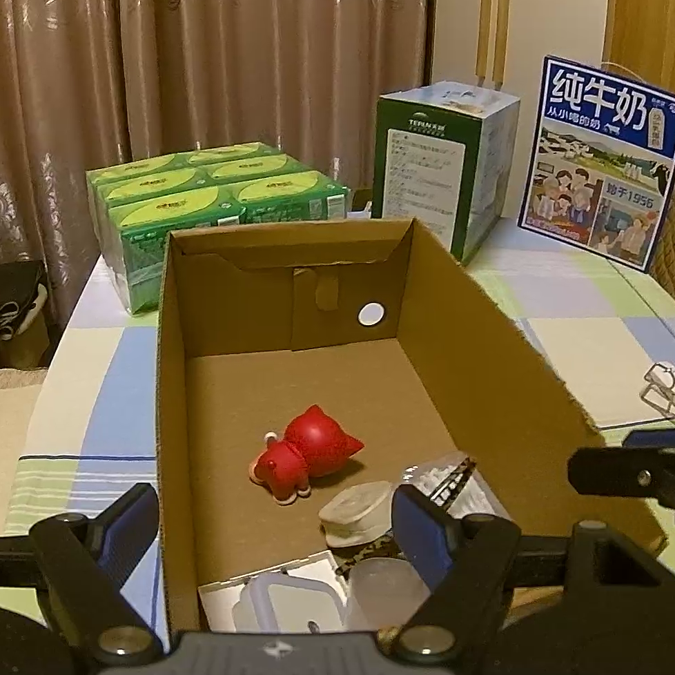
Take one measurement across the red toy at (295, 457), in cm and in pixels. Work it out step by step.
True size ≈ 6.6 cm
Edge pixels: (263, 485), (337, 423)
Size in pixels = sqrt((337 - 263)^2 + (485 - 423)^2) = 97 px
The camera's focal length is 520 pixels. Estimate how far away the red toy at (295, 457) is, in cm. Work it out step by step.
Distance from the camera = focal length * true size / size in pixels = 520 * 6.6 / 97 = 35.4 cm
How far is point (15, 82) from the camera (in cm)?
122.2
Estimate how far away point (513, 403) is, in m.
0.30
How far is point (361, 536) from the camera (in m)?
0.29
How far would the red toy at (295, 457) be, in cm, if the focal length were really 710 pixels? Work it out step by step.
Distance from the camera = focal length * true size / size in pixels = 710 * 6.6 / 97 = 48.3 cm
